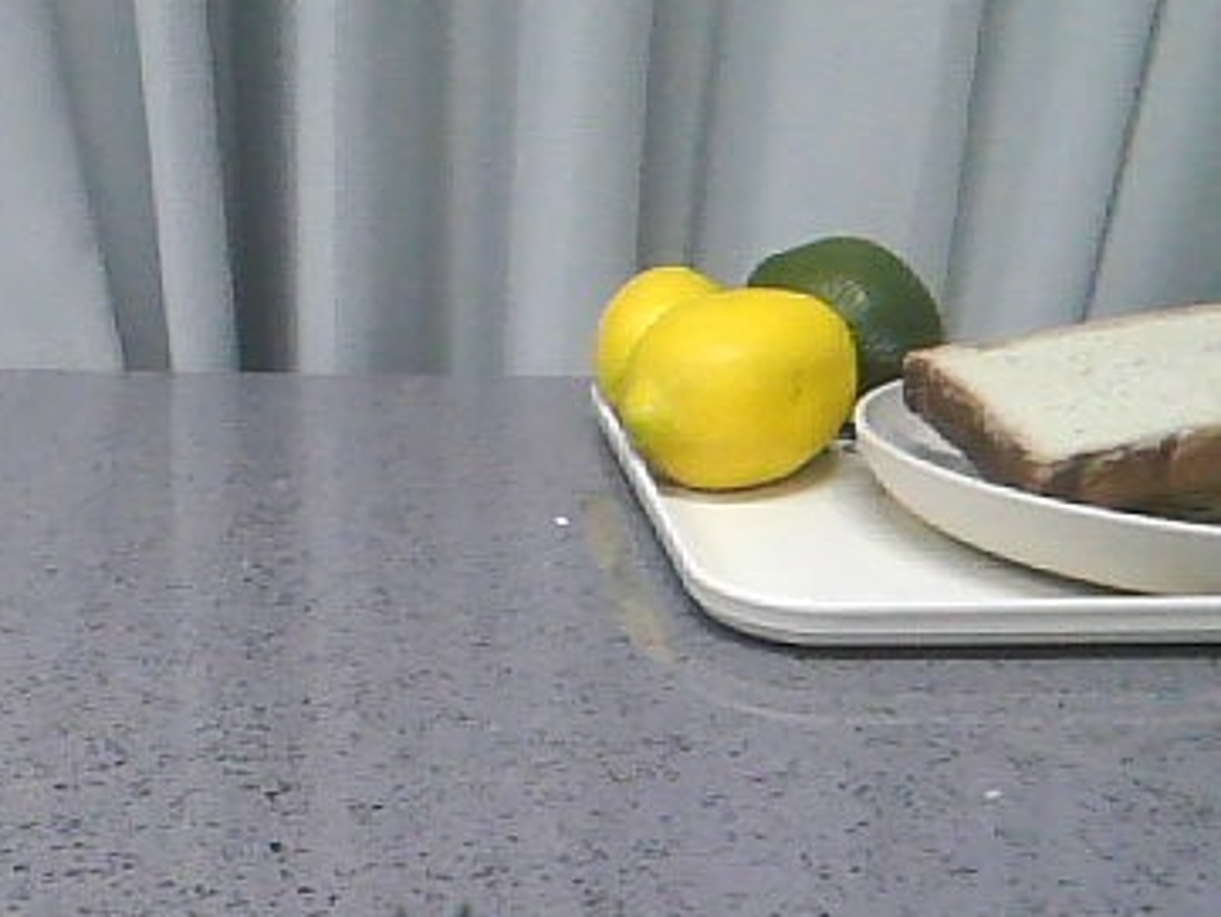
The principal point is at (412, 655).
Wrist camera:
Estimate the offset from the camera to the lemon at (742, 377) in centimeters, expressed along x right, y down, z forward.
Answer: (10.1, -8.5, 50.8)
